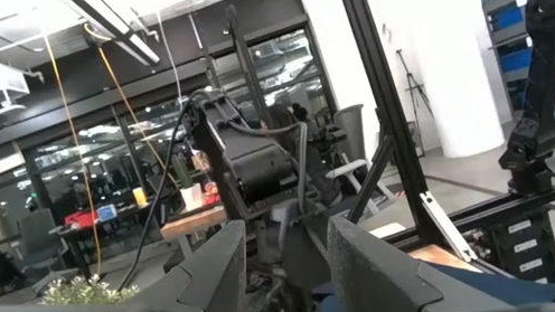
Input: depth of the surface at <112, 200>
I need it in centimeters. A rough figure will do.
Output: Approximately 433 centimeters.
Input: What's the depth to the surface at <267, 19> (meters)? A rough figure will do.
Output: I'd estimate 4.61 meters.
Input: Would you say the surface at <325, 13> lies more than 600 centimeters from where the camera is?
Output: nope
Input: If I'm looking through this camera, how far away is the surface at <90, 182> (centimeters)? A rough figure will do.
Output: 435 centimeters.
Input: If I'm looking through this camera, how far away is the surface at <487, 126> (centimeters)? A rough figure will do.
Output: I'd say 420 centimeters.
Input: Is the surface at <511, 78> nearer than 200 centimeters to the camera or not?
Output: nope
